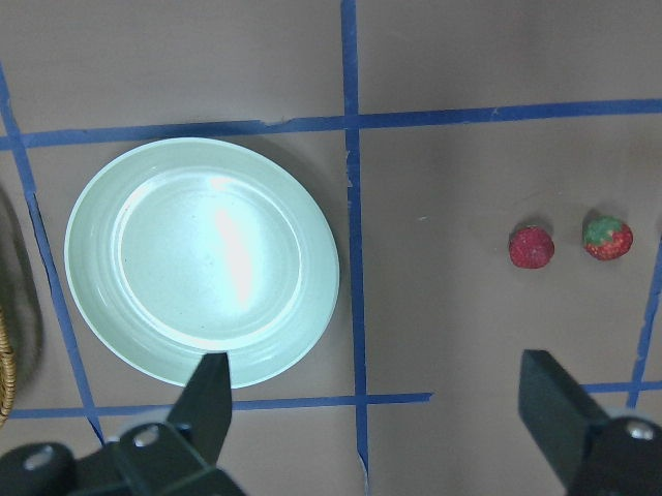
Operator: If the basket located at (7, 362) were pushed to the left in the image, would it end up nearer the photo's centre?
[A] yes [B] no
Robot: B
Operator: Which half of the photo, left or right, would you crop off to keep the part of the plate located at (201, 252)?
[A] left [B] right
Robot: B
